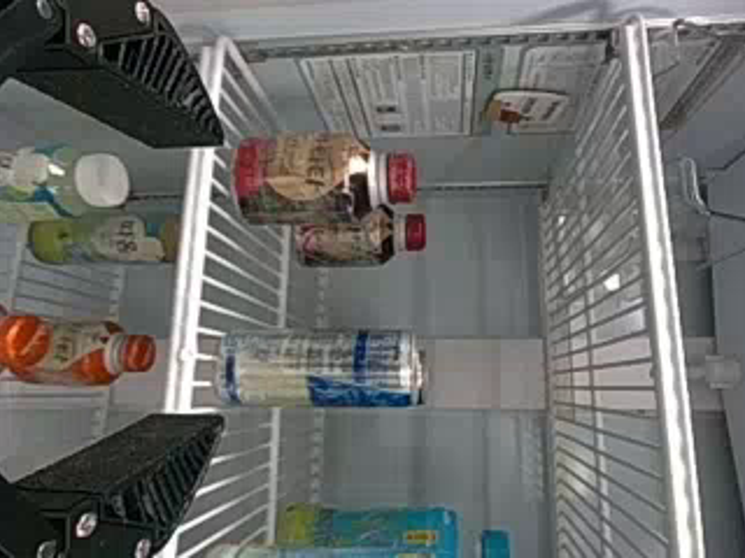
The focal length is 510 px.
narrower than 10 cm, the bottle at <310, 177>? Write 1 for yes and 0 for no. 1
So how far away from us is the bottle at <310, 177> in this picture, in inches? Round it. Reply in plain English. The bottle at <310, 177> sits 14 in from the camera.
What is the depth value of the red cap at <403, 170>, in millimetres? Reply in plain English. From the viewpoint of this photo, the red cap at <403, 170> is 356 mm away.
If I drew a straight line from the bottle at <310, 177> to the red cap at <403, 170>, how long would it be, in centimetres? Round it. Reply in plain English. Measured point to point, the bottle at <310, 177> and the red cap at <403, 170> are 6 cm apart.
